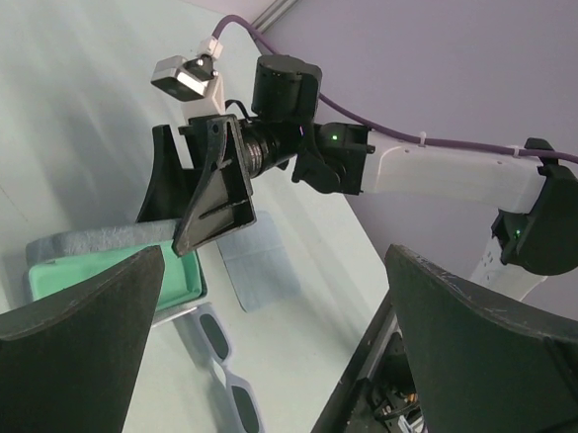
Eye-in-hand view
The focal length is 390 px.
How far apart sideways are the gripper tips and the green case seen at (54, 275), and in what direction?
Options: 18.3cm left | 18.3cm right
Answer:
18.3cm left
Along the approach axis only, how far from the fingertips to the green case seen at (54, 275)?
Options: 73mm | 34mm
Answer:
73mm
